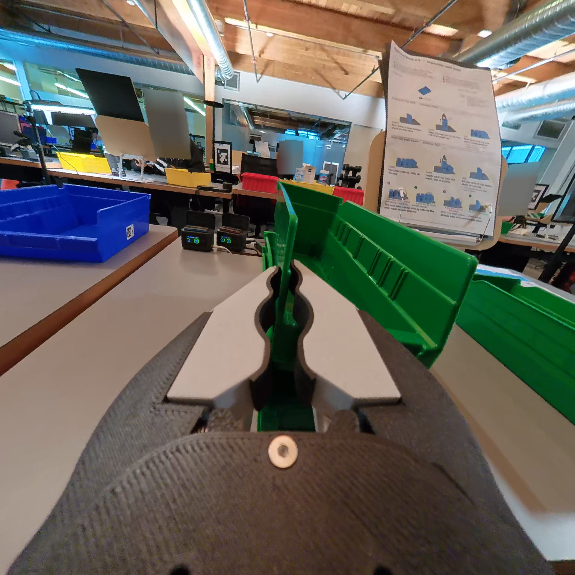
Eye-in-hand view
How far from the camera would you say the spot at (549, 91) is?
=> about 176.1 inches
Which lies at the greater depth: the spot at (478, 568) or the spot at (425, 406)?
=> the spot at (425, 406)
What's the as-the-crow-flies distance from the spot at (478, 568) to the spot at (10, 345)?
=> about 16.2 inches
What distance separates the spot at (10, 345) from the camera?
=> about 10.6 inches
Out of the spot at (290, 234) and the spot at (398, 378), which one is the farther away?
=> the spot at (290, 234)
